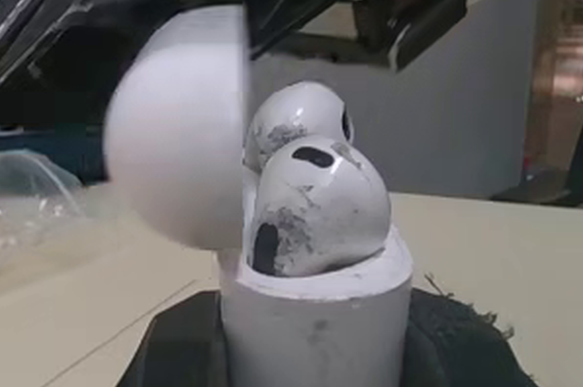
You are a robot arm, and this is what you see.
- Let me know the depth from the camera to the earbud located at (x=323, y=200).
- 72 millimeters
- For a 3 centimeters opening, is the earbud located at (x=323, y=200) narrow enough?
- Yes
